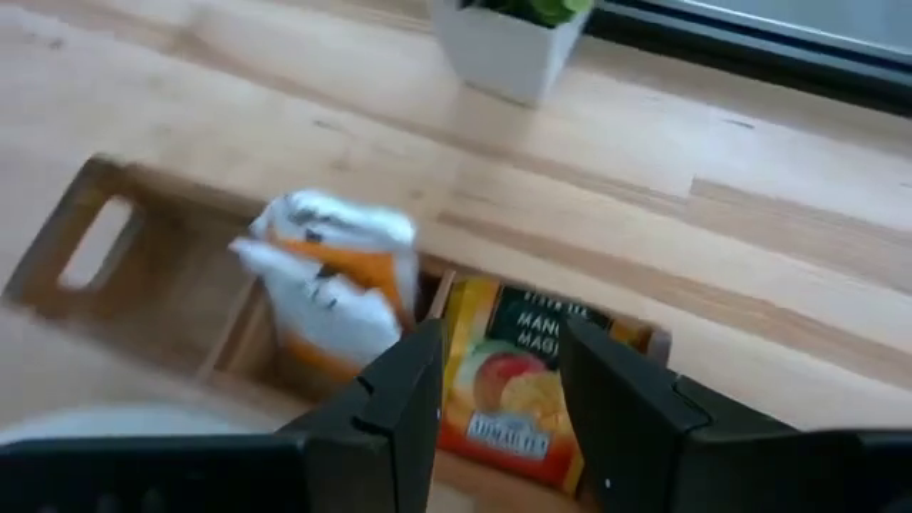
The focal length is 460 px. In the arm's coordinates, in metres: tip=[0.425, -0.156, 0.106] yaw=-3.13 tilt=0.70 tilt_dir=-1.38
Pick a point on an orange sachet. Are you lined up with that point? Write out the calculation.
Orange sachet: pixel (498, 392)
Spot straight below the gripper: (515, 364)
Gap right in the image ~ -0.007 m
Gap up in the image ~ -0.010 m
Image right, in the arm's axes = (cos(yaw), sin(yaw)) = (cos(-3.13), sin(-3.13)) = (-1.000, -0.012)
Image up, in the arm's axes = (-sin(yaw), cos(yaw)) = (0.012, -1.000)
Move = gap right * image right + gap up * image up = -0.007 * (-1.000, -0.012) + (-0.010) * (0.012, -1.000) = (0.007, 0.010) m
Goal = tip + move = (0.425, -0.156) + (0.007, 0.010) = (0.432, -0.146) m
Distance to move = sqrt(0.007**2 + 0.010**2) = 0.012 m
Lined up (within 0.02 m)? 0.012 < 0.02, so yes
